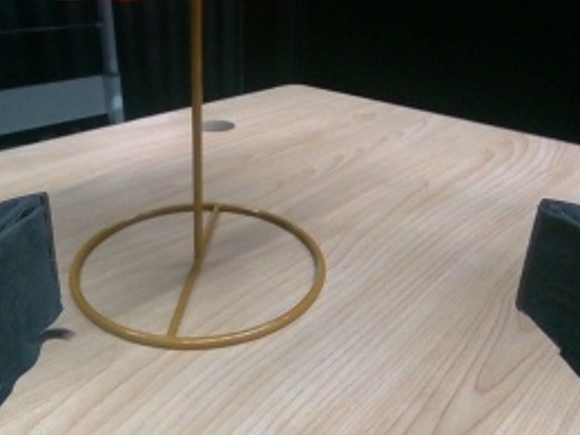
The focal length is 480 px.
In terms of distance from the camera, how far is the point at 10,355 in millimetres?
72

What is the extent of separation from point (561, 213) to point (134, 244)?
0.283 metres

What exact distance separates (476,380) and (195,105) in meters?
0.197

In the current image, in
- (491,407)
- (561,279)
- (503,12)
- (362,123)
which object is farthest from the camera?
(503,12)

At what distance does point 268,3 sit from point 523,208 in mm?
1356

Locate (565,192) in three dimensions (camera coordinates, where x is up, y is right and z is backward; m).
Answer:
(0.022, 0.236, -0.440)

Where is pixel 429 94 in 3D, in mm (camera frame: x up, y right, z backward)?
(316, 354, -1269)

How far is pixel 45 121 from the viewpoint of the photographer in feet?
5.540

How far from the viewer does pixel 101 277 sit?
0.289 metres

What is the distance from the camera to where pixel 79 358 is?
0.756 ft

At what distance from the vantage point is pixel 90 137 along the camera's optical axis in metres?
0.518

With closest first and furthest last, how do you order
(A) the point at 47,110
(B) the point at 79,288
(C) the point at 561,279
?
(C) the point at 561,279
(B) the point at 79,288
(A) the point at 47,110

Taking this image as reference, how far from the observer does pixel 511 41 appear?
103.7 cm

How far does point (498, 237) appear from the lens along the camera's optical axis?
1.188 ft

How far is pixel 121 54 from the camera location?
2.234 metres

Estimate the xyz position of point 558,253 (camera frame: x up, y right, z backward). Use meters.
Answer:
(-0.006, 0.046, -0.089)

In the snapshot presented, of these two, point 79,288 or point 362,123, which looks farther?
point 362,123

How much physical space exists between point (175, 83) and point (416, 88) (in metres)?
1.560

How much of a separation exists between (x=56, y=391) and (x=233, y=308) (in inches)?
3.86

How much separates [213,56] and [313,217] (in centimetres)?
218.7

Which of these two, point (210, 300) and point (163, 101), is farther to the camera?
point (163, 101)

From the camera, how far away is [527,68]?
101.3cm

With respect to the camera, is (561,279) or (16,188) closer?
(561,279)
